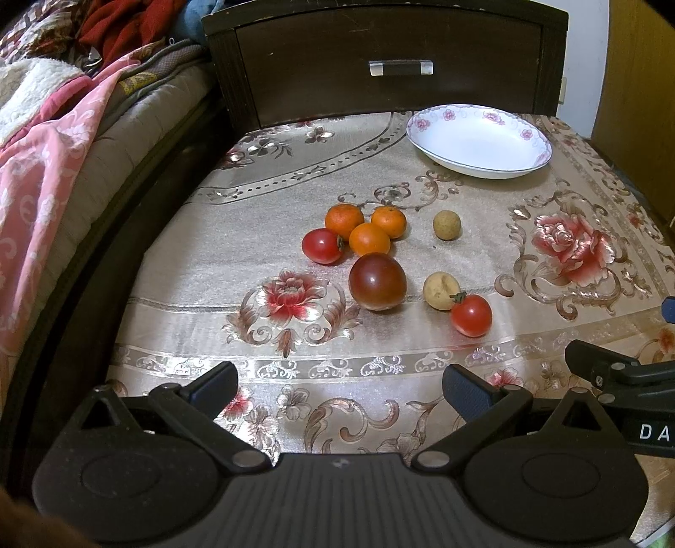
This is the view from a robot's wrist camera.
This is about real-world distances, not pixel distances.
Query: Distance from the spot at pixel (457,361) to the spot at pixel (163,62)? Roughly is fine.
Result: 0.48 m
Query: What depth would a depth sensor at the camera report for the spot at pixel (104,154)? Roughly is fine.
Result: 0.21 m
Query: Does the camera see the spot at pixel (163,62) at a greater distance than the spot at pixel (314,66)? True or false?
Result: false
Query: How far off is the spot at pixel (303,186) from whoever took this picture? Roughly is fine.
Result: 0.34 m
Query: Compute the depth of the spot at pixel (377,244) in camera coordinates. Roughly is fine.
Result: 0.24 m
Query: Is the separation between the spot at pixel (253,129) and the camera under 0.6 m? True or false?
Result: true
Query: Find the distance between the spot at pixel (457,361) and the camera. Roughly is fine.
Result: 0.20 m
